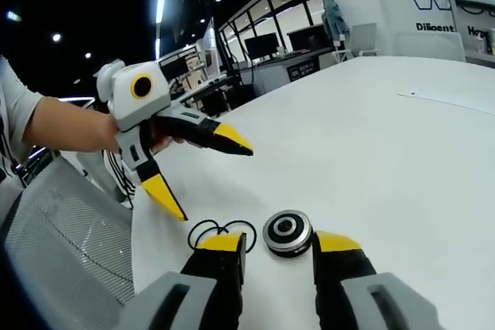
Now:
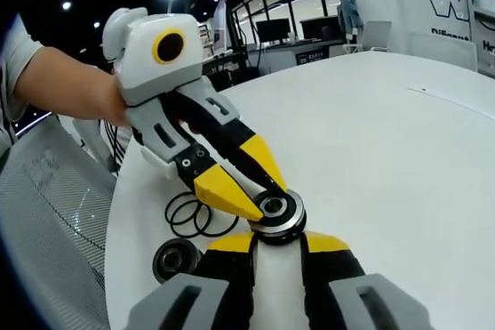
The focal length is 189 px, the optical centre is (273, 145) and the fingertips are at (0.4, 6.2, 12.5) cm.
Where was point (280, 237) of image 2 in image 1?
[292, 251]
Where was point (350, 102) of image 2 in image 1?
[343, 118]
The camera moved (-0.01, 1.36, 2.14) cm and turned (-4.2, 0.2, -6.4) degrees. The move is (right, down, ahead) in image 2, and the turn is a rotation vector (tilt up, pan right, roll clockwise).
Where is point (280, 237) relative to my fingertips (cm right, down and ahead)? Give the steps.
In image 1: (292, 251)
Lens distortion: too large to triangulate
Estimated depth ≈ 11.5 cm
Right of the camera ≈ 0.5 cm
Down from the camera ≈ 6.1 cm
Offset = (right, down, depth) − fingertips = (0.5, 6.1, 11.5) − (0.4, 6.2, 12.5) = (0.1, -0.1, -1.0) cm
Would closing now pinch that exact spot? yes
